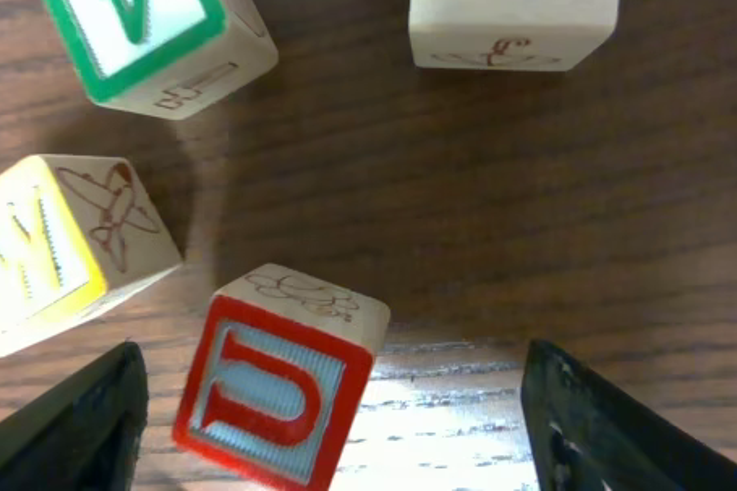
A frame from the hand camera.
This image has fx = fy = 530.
[request] how far is the red-lettered block @ (293, 331) off the gripper line vertically in the hand cam
Report lengths in inches. Use a full sentence.
[reply] In tool coordinates, the vertical delta from the gripper's pointing axis to the red-lettered block @ (293, 331) is 0.5 inches up.
[request] Tell me the distance between the camera and the red-lettered block @ (293, 331). Report lengths in inches. Use a full sentence.
[reply] Seen from the camera, the red-lettered block @ (293, 331) lies at a depth of 3.5 inches.
